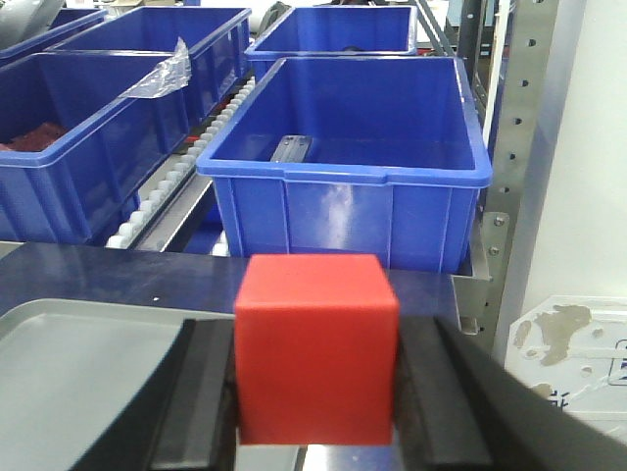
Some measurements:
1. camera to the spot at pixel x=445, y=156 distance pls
88.8 cm
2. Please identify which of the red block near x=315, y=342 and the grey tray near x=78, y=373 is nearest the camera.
the red block
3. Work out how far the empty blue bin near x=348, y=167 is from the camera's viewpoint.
55.3 cm
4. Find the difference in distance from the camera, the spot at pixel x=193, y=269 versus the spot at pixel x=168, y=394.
52.7 cm
